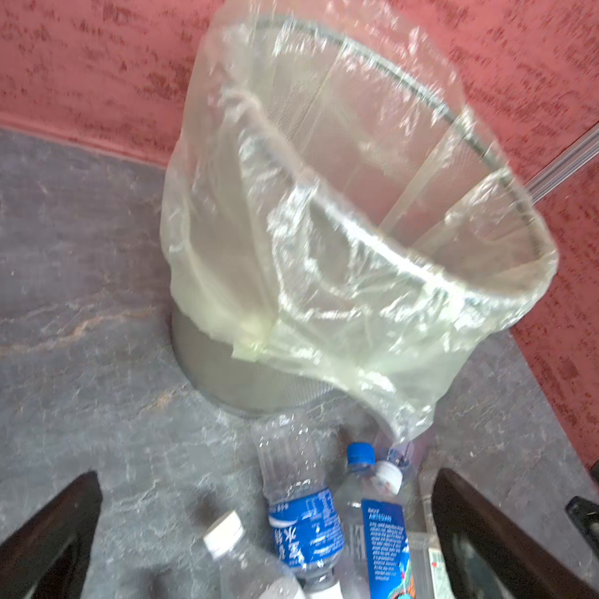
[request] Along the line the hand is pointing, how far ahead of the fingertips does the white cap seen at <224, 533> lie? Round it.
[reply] about 4 inches
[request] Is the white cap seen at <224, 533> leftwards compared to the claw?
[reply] yes
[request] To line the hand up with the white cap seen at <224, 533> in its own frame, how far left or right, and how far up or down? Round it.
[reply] left by 1 inch and down by 8 inches
